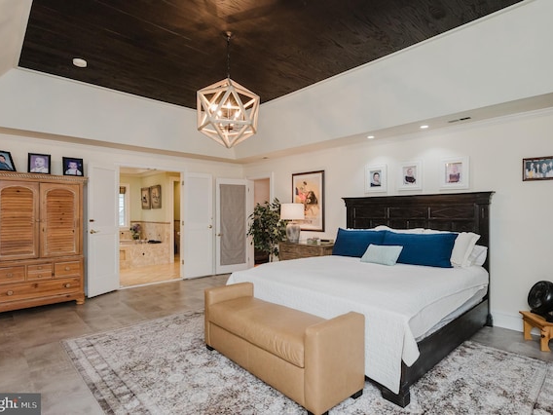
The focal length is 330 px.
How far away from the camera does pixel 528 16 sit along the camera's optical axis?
9.07ft

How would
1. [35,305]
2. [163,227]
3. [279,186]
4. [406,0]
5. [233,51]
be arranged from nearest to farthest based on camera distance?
[406,0], [233,51], [35,305], [279,186], [163,227]

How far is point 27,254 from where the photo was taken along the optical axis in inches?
171

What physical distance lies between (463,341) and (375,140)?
287 centimetres

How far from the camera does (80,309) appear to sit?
4471mm

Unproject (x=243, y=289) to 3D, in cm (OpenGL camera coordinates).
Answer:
(-31, -78, -313)

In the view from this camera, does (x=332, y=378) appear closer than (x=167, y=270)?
Yes

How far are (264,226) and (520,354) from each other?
4.44m

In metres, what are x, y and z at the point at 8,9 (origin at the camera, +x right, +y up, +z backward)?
(-1.98, 1.46, -2.48)

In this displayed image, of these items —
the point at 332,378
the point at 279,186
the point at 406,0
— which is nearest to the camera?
the point at 332,378

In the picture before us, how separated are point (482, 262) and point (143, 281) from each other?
17.9 feet

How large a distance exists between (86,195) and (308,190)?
3591 mm

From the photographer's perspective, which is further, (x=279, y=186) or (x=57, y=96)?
(x=279, y=186)

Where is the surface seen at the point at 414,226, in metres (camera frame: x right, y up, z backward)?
(1.81, -0.25, -4.27)

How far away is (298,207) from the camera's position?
551 cm

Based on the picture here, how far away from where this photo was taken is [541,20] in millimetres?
2725

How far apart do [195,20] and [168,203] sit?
585 cm

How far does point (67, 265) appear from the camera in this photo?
182 inches

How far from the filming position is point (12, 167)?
4512 mm

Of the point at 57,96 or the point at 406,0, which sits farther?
the point at 57,96

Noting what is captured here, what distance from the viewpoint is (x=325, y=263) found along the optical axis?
12.0ft

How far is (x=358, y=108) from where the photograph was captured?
4.27 metres

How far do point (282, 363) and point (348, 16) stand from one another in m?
2.89
